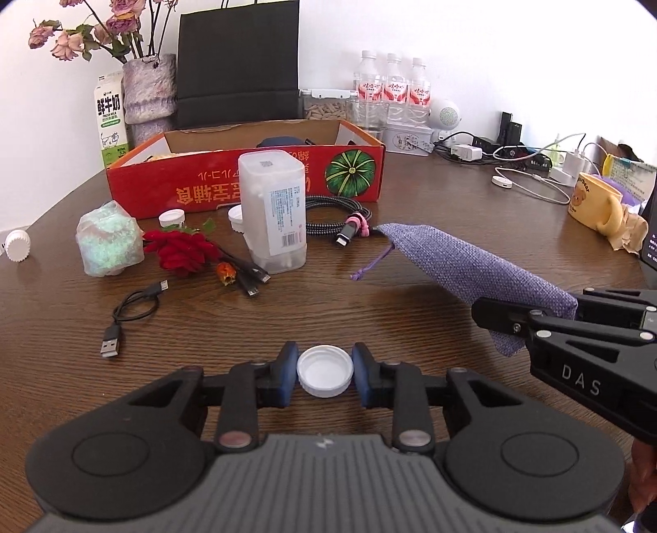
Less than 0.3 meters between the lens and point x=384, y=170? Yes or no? no
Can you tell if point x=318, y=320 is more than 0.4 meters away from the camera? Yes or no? no
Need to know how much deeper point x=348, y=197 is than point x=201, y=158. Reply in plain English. Depth-wise, point x=348, y=197 exceeds point x=201, y=158 by 0.064 meters.
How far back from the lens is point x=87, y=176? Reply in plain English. From the lens, point x=87, y=176 is about 0.647 meters away.
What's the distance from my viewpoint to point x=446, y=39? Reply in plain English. Point x=446, y=39 lies at roughly 0.552 meters from the camera.
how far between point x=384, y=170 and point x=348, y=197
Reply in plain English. In the real scene, point x=384, y=170 and point x=348, y=197 are separated by 0.166 meters, point to point.
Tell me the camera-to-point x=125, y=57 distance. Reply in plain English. In camera coordinates, point x=125, y=57 has a depth of 0.423 meters.
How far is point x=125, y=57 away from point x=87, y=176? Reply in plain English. The distance separating point x=125, y=57 and point x=87, y=176 is roughly 0.385 meters.
